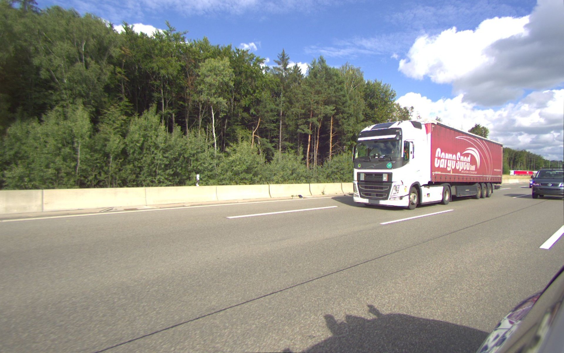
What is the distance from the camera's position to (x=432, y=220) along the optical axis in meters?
9.44

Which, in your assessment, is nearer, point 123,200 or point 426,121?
point 123,200

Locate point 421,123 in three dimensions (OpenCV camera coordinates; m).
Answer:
(6.47, -2.18, 13.17)

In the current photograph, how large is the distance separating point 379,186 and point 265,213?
545cm

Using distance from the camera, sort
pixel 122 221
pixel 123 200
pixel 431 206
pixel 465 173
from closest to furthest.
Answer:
pixel 122 221, pixel 123 200, pixel 431 206, pixel 465 173

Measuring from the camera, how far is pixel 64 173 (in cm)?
2546

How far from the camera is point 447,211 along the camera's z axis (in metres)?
11.5

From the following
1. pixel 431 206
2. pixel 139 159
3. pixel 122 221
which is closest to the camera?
pixel 122 221

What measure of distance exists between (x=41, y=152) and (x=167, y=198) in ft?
52.4

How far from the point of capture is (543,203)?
15369 millimetres

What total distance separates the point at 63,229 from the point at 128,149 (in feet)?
73.4

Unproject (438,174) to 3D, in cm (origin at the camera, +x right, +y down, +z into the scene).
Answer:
(775, 6, 1408)

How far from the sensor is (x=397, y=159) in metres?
12.2

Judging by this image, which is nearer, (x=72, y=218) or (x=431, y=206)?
(x=72, y=218)

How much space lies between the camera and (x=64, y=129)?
26.0m

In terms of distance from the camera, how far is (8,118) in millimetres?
26580

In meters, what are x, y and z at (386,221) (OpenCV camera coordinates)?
(3.38, 1.45, 9.14)

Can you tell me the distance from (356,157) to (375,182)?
1746mm

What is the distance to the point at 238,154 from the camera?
34038 mm

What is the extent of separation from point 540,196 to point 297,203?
1746cm

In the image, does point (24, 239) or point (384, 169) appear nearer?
point (24, 239)

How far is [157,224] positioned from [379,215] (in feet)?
24.3

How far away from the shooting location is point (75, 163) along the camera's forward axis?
2553 cm
